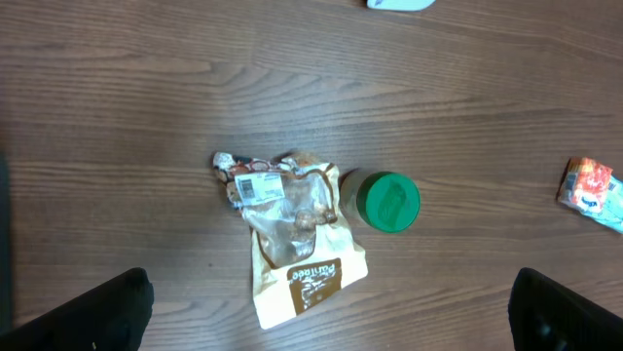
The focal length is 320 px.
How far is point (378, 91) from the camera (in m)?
0.416
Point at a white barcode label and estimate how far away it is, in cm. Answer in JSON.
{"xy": [260, 186], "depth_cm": 34.6}
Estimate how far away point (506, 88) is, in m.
0.465
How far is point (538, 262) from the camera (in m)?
0.509
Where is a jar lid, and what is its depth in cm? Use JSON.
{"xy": [387, 194], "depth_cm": 34.1}
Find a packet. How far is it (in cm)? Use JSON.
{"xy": [308, 257], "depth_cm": 37.0}
